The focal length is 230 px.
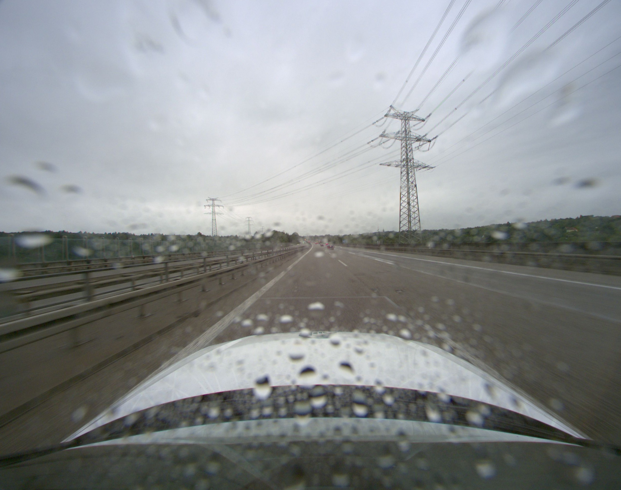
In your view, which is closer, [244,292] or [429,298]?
[429,298]

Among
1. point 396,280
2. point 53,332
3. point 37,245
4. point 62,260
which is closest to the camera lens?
point 53,332

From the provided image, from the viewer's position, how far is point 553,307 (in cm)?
534

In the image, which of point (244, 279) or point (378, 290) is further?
point (244, 279)

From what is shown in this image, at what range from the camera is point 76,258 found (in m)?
24.3

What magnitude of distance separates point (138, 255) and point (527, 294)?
40647mm

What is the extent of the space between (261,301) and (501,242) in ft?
71.3

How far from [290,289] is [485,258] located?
61.5 feet

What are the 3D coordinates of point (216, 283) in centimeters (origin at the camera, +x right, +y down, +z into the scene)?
(-381, 151, 901)

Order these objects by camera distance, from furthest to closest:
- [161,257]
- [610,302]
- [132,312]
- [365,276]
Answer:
[161,257]
[365,276]
[610,302]
[132,312]

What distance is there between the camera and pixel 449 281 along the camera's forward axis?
352 inches

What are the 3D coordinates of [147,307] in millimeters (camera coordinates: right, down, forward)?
(-4092, 1531, 5671)

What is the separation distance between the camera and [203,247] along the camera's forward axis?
51389mm

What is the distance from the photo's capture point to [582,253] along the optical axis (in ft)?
44.5

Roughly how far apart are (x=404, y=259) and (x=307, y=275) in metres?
13.4

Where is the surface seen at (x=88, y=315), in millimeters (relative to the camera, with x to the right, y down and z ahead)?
(-3304, 1039, 3393)

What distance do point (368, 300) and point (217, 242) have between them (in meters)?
58.9

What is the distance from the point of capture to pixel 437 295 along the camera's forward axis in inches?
264

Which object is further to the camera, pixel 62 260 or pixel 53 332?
pixel 62 260

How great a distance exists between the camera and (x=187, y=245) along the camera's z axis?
45.2 meters

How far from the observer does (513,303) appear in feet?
18.9

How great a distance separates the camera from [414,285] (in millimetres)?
8321

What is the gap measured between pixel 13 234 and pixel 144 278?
2192 cm
